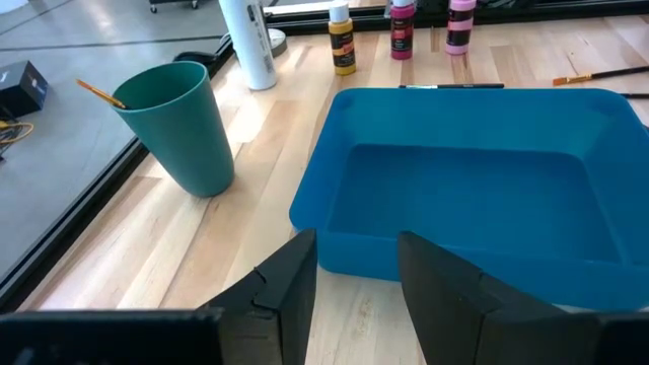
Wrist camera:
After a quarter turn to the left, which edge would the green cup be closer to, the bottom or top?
Bottom.

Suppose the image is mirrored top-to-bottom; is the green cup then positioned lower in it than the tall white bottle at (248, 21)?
No.

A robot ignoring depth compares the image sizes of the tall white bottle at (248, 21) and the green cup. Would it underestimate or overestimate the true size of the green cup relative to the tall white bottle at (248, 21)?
Overestimate.

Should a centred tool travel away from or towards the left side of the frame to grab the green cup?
Towards.

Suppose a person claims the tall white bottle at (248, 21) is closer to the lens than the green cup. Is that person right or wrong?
Wrong.

